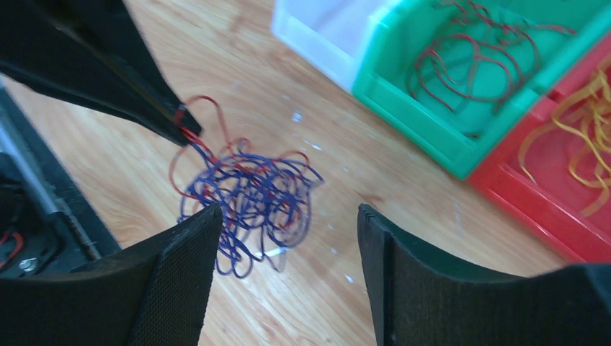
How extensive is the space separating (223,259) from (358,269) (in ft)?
0.420

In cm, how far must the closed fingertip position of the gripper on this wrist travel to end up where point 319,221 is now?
13.7

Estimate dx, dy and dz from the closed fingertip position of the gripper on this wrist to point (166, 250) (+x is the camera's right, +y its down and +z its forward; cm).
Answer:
(-3.3, 0.3, -6.1)

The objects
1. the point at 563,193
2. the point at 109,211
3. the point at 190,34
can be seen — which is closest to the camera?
the point at 563,193

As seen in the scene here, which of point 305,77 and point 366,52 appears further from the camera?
point 305,77

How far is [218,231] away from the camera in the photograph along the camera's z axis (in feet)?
0.463

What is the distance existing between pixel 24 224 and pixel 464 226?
47.5 cm

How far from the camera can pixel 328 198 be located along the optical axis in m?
0.287

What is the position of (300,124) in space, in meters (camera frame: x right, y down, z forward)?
(-0.003, -0.049, 0.321)

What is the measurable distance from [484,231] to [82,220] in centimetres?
43.5

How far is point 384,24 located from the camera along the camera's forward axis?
0.236 meters

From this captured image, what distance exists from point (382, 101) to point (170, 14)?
351 mm

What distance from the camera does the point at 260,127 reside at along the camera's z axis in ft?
1.093

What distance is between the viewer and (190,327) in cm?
10.5

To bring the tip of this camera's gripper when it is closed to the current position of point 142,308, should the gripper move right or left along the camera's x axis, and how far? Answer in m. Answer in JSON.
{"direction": "left", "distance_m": 0.032}

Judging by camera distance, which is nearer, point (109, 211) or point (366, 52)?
point (366, 52)

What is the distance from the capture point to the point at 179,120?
15.3cm

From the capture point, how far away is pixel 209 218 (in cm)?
12.4

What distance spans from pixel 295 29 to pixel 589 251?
0.294 meters

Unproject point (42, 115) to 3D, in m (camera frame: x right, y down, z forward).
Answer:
(-0.375, -0.080, 0.442)

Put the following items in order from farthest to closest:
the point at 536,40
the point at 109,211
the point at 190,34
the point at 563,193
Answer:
the point at 190,34
the point at 109,211
the point at 536,40
the point at 563,193

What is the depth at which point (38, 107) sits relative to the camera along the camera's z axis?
0.451 m

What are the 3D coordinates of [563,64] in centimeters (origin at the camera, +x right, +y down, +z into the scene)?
(16.4, -6.7, 19.3)

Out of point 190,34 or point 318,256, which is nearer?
point 318,256

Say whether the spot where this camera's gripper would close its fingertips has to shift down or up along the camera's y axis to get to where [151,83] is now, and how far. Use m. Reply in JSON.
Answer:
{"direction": "up", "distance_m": 0.057}

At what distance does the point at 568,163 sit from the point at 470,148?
3.48 inches

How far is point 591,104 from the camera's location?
0.768 ft
